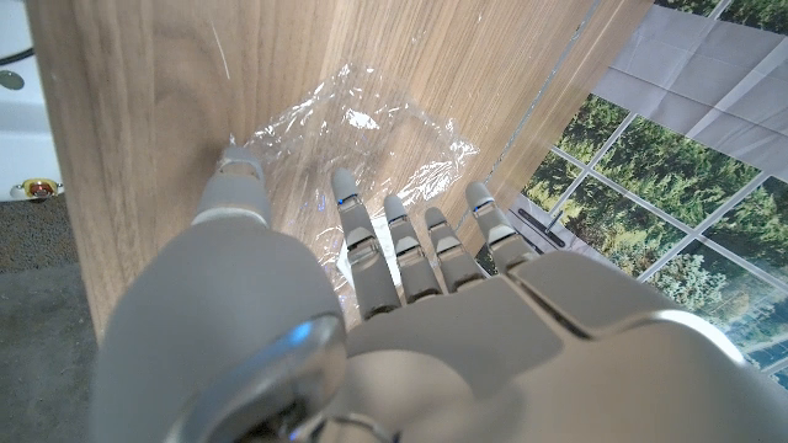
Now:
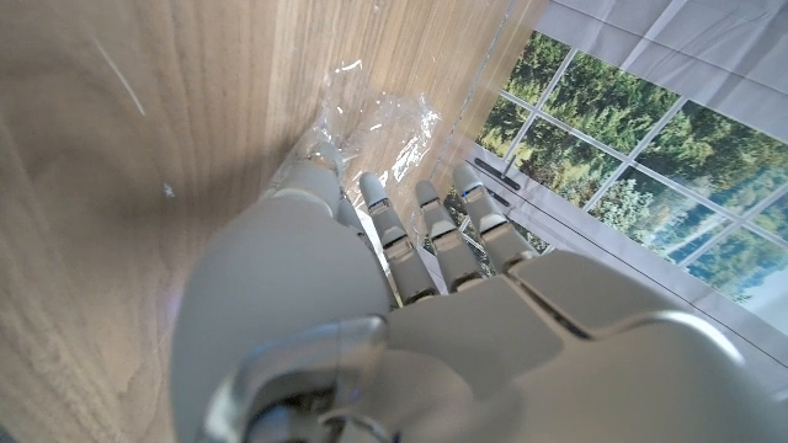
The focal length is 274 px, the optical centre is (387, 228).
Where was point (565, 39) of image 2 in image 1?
[624, 104]
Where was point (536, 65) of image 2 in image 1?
[590, 126]
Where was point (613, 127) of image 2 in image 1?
[676, 195]
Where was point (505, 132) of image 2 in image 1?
[553, 186]
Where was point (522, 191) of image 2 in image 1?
[567, 249]
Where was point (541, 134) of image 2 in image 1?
[592, 193]
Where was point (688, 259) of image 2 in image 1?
[777, 364]
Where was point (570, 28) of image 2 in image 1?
[630, 94]
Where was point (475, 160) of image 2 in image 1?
[519, 210]
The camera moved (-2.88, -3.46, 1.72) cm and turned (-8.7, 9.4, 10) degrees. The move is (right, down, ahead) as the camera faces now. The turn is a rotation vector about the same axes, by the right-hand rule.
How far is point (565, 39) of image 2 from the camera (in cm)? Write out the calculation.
Same point in image 1: (624, 104)
Lens distortion: small, but non-square pixels can throw off triangulation
Depth by eye ≈ 53.1 cm
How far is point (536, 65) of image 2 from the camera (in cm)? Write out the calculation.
Same point in image 1: (590, 126)
Lens distortion: small, but non-square pixels can throw off triangulation
Depth by eye ≈ 56.7 cm
